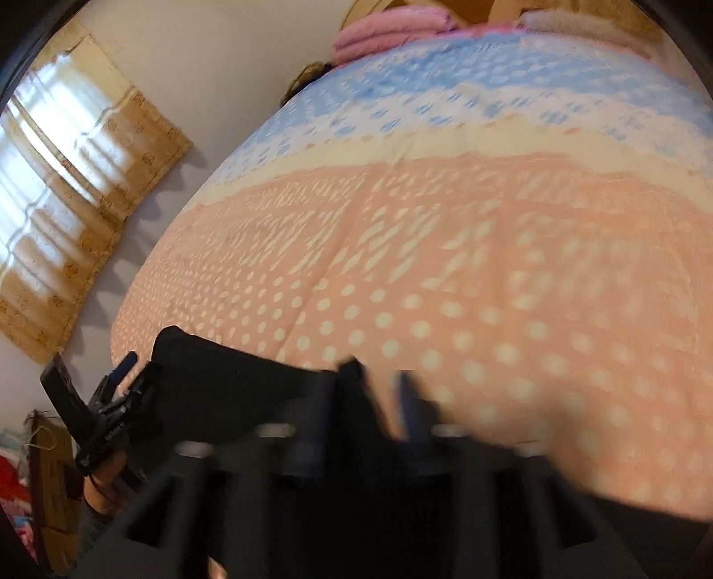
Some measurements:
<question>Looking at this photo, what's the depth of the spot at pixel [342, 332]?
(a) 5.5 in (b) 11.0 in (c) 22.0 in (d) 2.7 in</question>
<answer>(a) 5.5 in</answer>
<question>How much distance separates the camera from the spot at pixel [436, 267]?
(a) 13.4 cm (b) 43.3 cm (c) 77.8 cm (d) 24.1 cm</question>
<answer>(a) 13.4 cm</answer>
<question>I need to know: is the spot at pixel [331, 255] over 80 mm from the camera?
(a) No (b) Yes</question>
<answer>(b) Yes</answer>
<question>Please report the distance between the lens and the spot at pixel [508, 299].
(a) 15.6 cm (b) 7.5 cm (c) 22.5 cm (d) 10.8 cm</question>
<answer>(d) 10.8 cm</answer>
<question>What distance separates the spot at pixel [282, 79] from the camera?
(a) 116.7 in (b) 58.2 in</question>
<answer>(b) 58.2 in</answer>
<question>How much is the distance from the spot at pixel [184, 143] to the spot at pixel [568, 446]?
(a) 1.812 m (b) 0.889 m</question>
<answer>(a) 1.812 m</answer>
